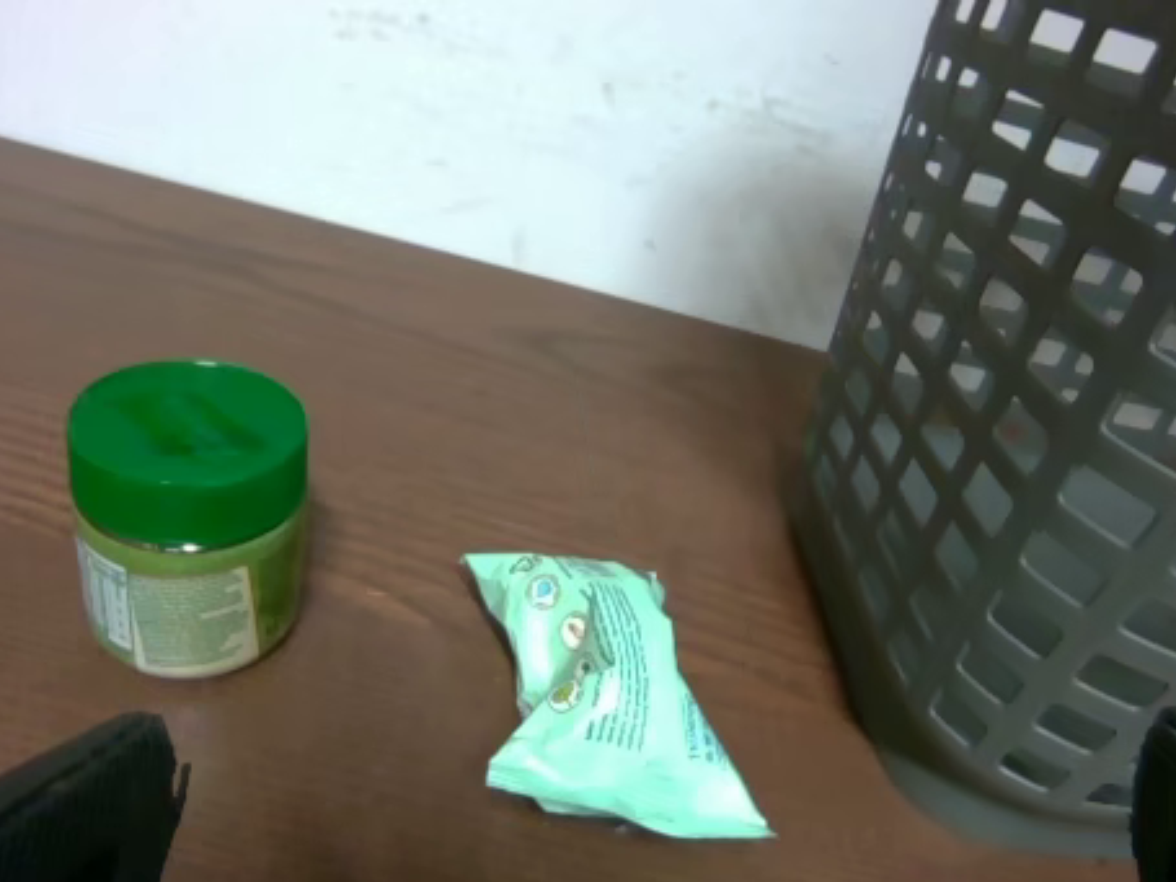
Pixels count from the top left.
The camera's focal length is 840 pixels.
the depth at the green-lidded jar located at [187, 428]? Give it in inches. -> Maybe 9.6 inches.
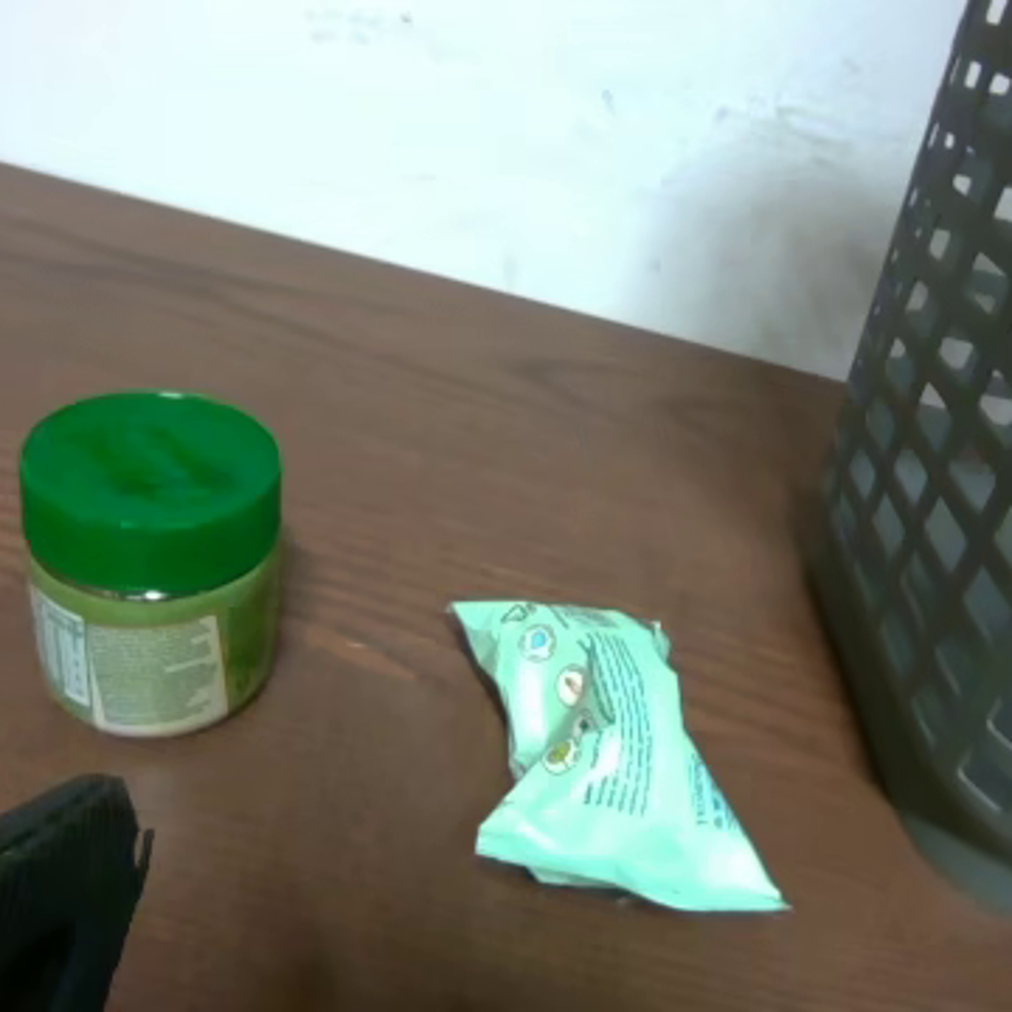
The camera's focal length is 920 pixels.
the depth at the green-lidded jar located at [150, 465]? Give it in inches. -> Maybe 9.6 inches.
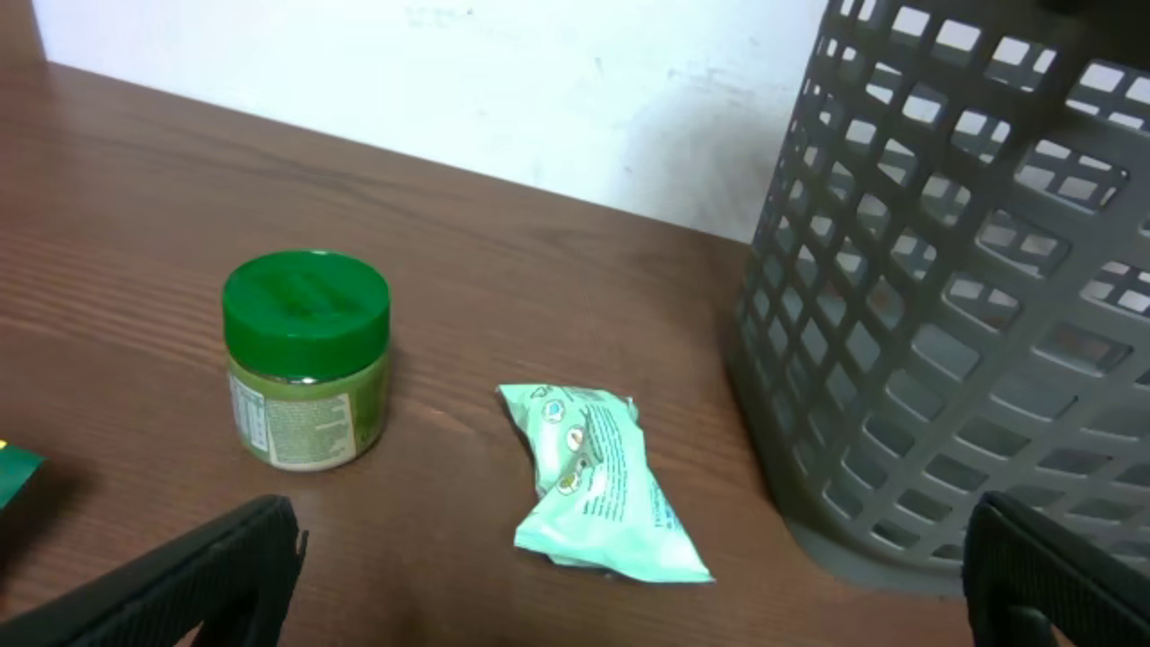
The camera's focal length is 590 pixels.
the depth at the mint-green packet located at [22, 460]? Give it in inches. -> Maybe 7.8 inches.
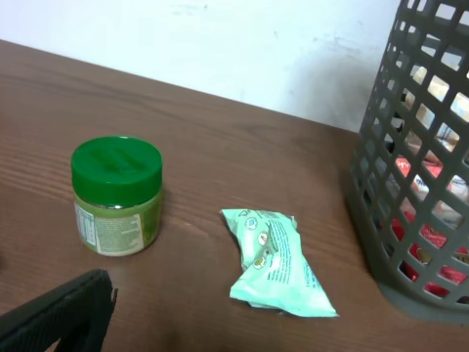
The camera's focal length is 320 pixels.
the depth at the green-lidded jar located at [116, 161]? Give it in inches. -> Maybe 9.6 inches.
